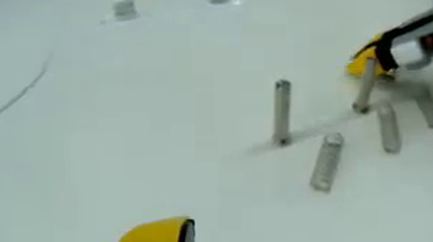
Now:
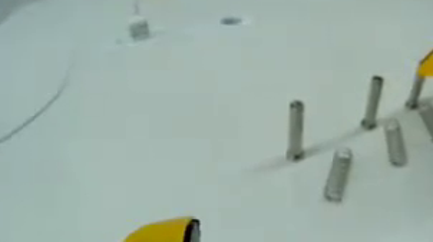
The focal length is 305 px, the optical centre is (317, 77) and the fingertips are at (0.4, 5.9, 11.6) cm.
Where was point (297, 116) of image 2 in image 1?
[283, 97]
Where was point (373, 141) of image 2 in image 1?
[365, 126]
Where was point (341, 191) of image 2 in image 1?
[329, 179]
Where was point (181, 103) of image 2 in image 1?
[163, 84]
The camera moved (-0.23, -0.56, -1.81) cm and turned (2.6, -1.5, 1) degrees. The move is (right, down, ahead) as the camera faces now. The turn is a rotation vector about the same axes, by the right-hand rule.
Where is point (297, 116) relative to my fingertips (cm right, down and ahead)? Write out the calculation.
Same point in image 1: (283, 97)
Lens distortion: small
Without the rotation = (283, 97) rotated by (-2.6, 1.5, -1) degrees = (291, 111)
Parallax in x = 291 - 297 = -6 px, too small to triangulate
Depth ≈ 24.2 cm
Right of the camera = (x - centre x) * depth / focal length = (297 - 317) * 24.2 / 305 = -1.6 cm
Down from the camera = (y - centre y) * depth / focal length = (116 - 77) * 24.2 / 305 = 3.1 cm
From the fingertips = (right, down, depth) - fingertips = (-1.6, 3.1, 24.2) - (0.4, 5.9, 11.6) = (-2.0, -2.8, 12.6) cm
Between the fingers? no
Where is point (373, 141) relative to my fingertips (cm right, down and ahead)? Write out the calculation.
Same point in image 1: (365, 126)
Lens distortion: small
Without the rotation = (365, 126) rotated by (-2.6, 1.5, -1) degrees = (375, 140)
Parallax in x = 375 - 373 = 2 px, too small to triangulate
Depth ≈ 29.6 cm
Right of the camera ≈ 5.6 cm
Down from the camera ≈ 6.4 cm
From the fingertips = (right, down, depth) - fingertips = (5.6, 6.4, 29.6) - (0.4, 5.9, 11.6) = (5.2, 0.5, 18.0) cm
Between the fingers? no
